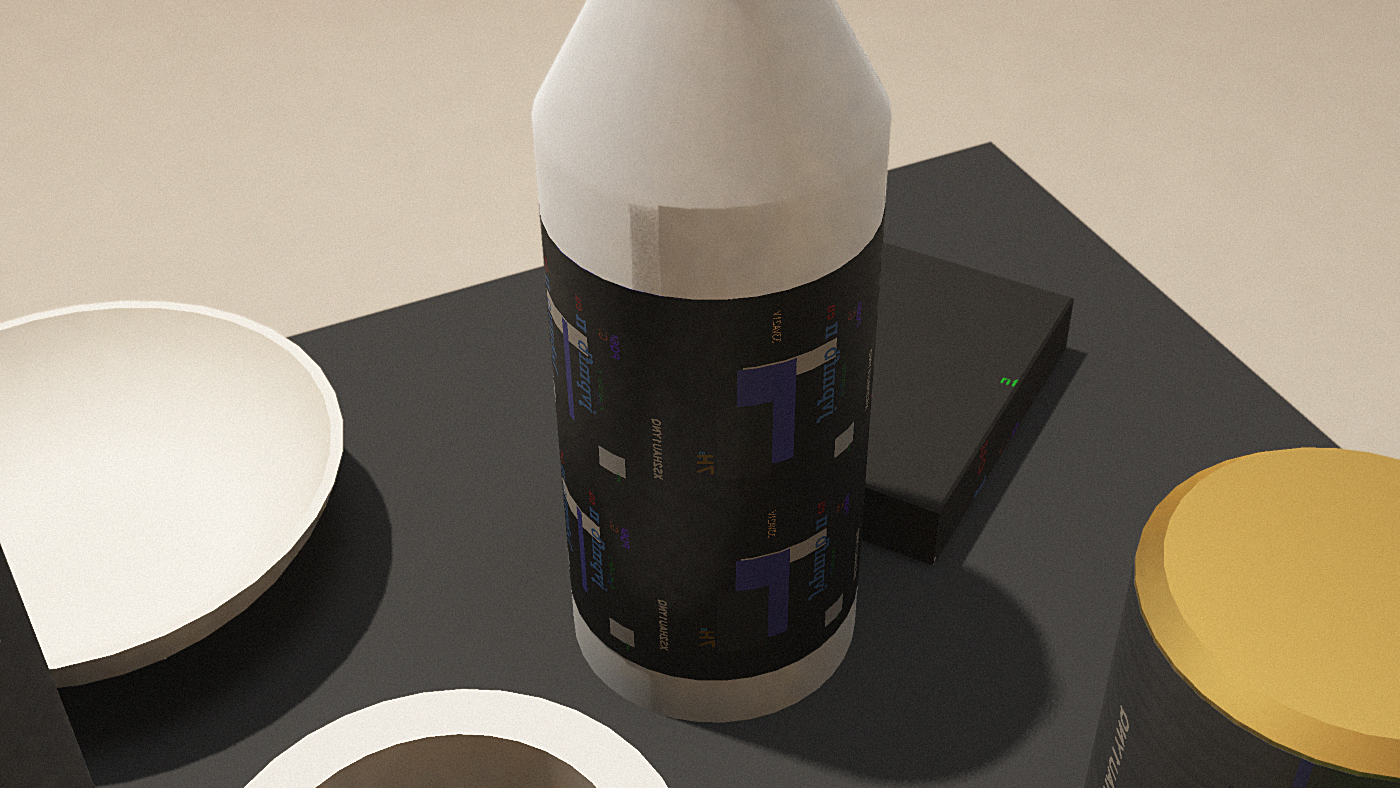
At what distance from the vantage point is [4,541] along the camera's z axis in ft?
1.449

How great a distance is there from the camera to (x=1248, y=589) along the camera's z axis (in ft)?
0.921

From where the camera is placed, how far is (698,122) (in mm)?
303

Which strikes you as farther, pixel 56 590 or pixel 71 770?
pixel 56 590

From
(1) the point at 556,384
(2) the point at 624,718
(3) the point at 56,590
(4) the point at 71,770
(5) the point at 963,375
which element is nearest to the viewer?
(4) the point at 71,770

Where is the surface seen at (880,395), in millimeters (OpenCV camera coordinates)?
(48, 0, 458)

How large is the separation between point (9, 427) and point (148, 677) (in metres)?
0.094

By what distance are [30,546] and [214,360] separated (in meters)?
0.068

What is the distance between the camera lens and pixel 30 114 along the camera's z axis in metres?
1.896

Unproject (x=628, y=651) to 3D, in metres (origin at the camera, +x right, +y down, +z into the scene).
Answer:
(-0.016, 0.059, 0.393)

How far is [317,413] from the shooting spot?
0.441 m

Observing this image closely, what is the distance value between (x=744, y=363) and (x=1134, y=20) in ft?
6.021

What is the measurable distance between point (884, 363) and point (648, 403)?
14.3cm

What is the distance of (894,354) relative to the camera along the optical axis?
1.546ft

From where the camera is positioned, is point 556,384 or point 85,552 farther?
point 85,552

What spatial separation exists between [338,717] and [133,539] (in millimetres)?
83

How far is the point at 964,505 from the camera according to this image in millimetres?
447

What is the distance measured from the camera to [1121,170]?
1789 millimetres

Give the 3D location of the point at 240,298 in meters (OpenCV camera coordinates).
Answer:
(-0.439, -0.091, 1.633)

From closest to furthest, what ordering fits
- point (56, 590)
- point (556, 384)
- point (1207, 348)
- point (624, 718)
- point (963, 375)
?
point (556, 384), point (624, 718), point (56, 590), point (963, 375), point (1207, 348)

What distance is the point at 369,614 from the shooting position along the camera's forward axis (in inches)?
16.79

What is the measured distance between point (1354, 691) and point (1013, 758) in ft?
0.444

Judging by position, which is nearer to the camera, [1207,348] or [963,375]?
[963,375]
